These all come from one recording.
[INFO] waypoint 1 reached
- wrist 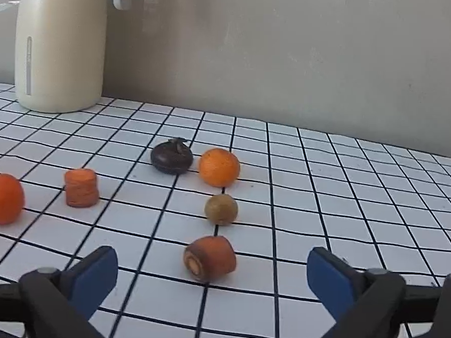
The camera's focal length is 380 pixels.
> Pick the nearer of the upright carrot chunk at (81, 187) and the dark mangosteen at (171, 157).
upright carrot chunk
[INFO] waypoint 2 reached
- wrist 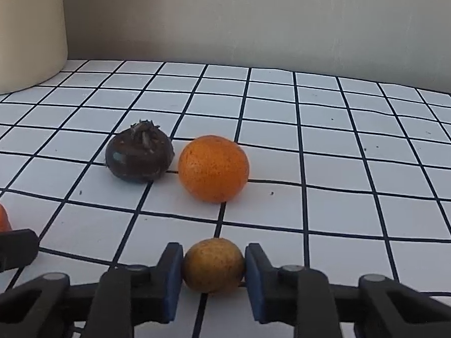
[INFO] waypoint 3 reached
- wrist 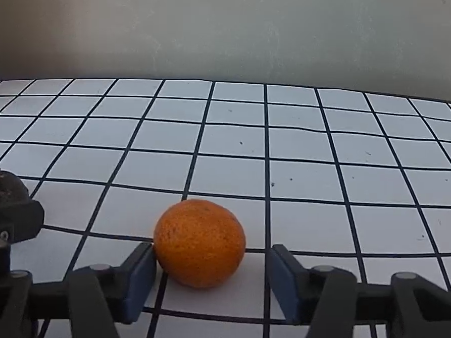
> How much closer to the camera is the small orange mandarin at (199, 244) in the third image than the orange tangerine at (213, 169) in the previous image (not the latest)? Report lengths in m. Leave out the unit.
0.070
